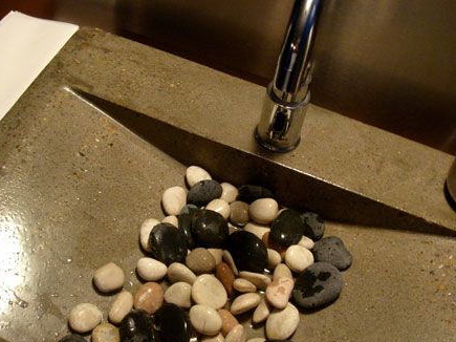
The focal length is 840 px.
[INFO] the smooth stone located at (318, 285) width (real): 4 cm
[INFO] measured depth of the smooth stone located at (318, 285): 87 cm
